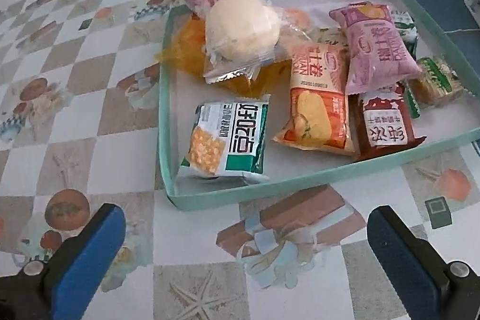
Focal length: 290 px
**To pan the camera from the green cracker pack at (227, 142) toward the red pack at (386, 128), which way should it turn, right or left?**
right

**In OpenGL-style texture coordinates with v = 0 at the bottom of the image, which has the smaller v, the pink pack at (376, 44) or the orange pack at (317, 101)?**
the orange pack

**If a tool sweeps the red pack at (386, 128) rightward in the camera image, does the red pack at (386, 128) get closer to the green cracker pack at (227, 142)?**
no

